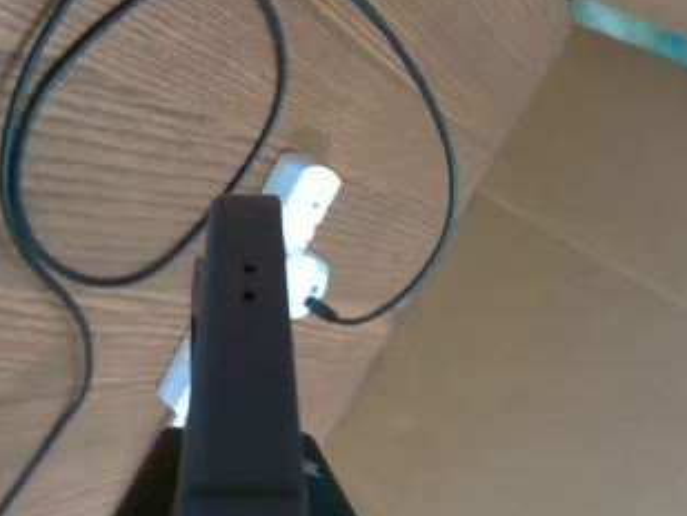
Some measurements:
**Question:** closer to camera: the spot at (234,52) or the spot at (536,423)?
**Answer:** the spot at (234,52)

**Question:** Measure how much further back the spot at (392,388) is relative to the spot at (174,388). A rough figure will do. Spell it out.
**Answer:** thirty-six centimetres

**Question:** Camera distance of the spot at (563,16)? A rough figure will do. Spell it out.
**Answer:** seventy-eight centimetres

